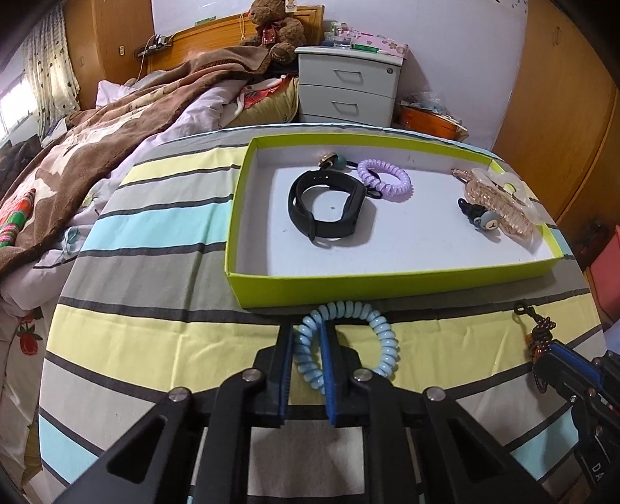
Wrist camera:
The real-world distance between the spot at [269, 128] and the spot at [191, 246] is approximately 20.2 centimeters.
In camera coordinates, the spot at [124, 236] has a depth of 16.5 centimeters.
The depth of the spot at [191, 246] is 15.8 centimeters.
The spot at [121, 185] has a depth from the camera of 21.9 centimeters.
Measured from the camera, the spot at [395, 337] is 12.1 centimeters away.
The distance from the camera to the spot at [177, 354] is 11.1 centimeters.
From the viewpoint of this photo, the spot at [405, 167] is 22.7 centimeters away.
